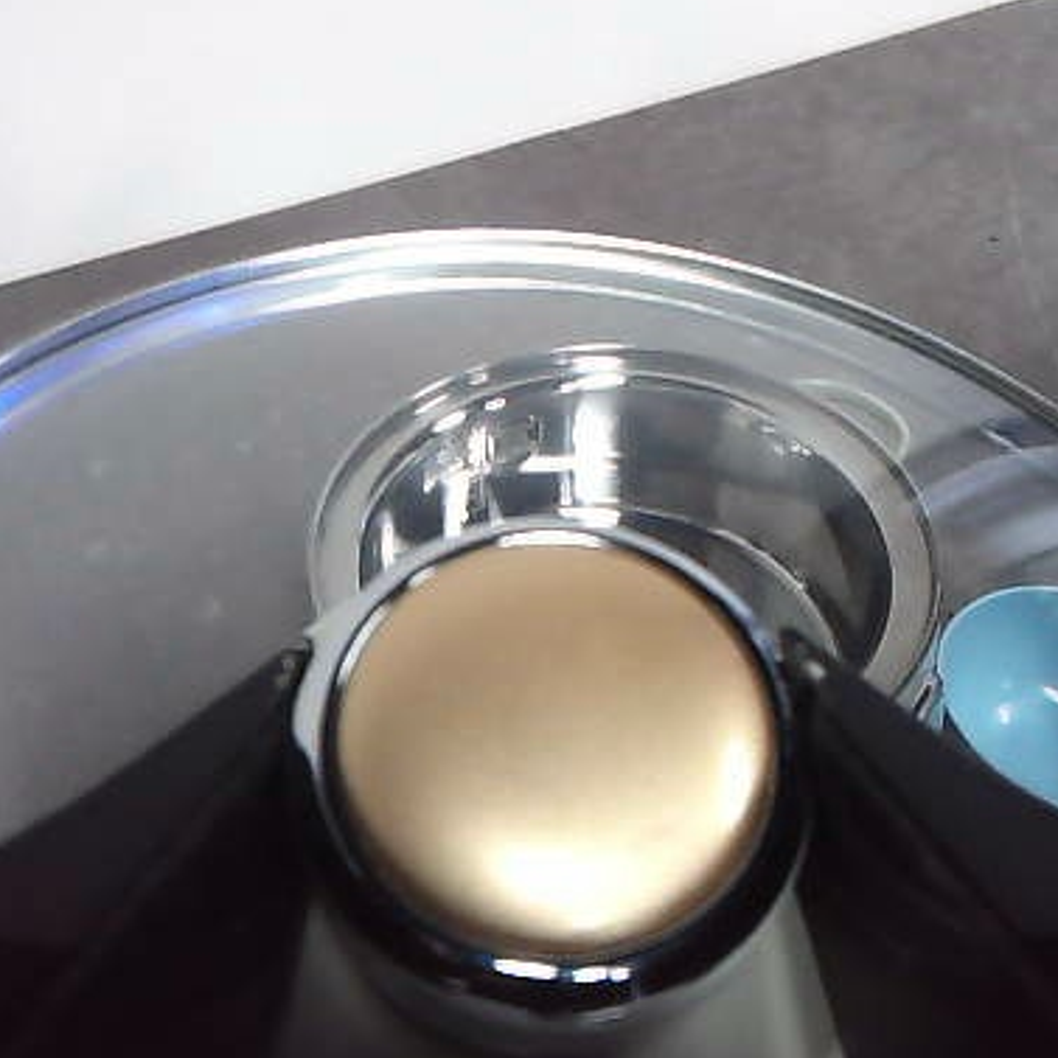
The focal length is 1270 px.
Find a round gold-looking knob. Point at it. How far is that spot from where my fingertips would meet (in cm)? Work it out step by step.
Where the fingertips would meet: at (547, 674), depth ≈ 13.3 cm
Round gold-looking knob: at (557, 725), depth ≈ 10.0 cm
Ahead = object depth - fingertip depth = 10.0 - 13.3 = -3.3 cm
Right of the fingertips ≈ 0.1 cm
Down from the fingertips ≈ -0.3 cm
Distance = sqrt(ahead^2 + right^2 + down^2) = sqrt((-3.3)^2 + 0.1^2 + (-0.3)^2) = 3.3 cm
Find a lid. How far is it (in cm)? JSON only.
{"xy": [57, 557], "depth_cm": 19.1}
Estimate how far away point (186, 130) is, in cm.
86.0
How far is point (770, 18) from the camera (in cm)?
104.1
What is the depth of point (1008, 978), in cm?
7.6
